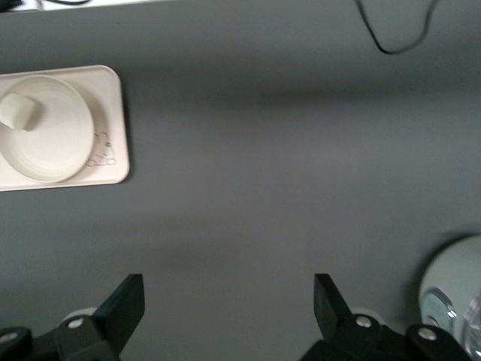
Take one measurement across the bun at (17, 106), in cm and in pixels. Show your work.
Actual size ~ 6.4 cm
Endpoints: (7, 126), (24, 95)
Size in the image = sqrt((24 - 7)**2 + (126 - 95)**2) = 35 px
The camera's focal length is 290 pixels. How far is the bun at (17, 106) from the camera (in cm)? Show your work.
Depth = focal length * actual size / size in the image = 290 * 6.4 / 35 = 53.0 cm
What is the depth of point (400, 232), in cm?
54.7
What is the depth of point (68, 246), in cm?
59.0
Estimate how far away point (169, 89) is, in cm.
54.3
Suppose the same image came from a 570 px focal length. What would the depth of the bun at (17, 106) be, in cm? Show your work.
Depth = focal length * actual size / size in the image = 570 * 6.4 / 35 = 104.2 cm
